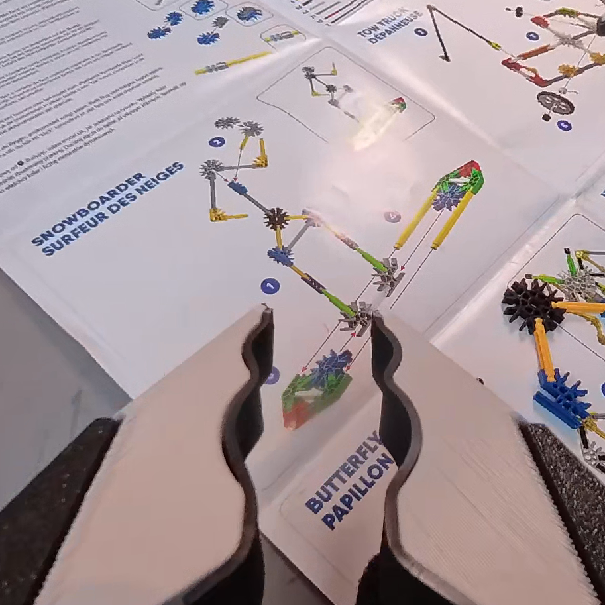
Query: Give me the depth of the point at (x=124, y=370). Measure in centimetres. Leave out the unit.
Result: 18.0
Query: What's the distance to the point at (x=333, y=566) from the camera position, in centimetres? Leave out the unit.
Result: 14.6
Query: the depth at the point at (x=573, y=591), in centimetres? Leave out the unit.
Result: 6.1
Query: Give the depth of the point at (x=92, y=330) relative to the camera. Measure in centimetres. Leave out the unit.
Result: 18.9
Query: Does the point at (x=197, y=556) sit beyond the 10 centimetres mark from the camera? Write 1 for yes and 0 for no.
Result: 0
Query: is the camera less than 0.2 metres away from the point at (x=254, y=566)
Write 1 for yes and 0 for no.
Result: 1
